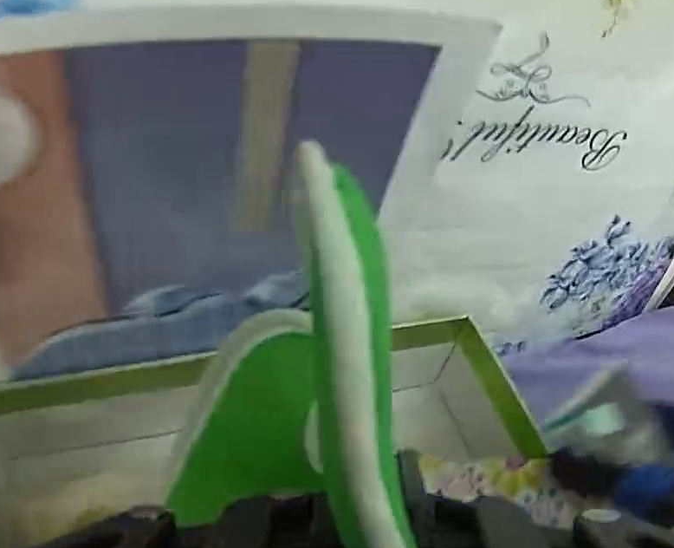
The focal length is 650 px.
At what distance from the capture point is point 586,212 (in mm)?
367

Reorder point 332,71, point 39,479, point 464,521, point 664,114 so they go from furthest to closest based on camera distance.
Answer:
1. point 664,114
2. point 39,479
3. point 332,71
4. point 464,521

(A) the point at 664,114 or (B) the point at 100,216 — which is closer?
(B) the point at 100,216

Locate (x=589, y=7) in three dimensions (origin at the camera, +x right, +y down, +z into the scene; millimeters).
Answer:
(112, -123, 260)

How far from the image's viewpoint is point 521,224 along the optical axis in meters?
0.351

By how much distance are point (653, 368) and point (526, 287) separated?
0.540ft

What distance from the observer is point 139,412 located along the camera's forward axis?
294 mm

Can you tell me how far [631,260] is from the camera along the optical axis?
16.62 inches

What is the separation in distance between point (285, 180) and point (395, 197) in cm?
4.9

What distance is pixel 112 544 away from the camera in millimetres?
83

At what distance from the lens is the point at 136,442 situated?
0.303 meters

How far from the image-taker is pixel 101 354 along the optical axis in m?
0.293

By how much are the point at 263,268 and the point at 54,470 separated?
0.145m

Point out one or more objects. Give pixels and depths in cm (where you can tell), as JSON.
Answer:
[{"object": "green box", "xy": [477, 356], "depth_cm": 36.1}, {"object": "green oven mitt", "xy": [343, 356]}]

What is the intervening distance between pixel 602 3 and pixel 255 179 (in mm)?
178

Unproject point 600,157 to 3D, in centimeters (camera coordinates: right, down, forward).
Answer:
(14.8, -6.7, 33.9)

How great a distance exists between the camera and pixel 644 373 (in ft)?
1.506

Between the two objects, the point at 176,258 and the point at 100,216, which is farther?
the point at 176,258
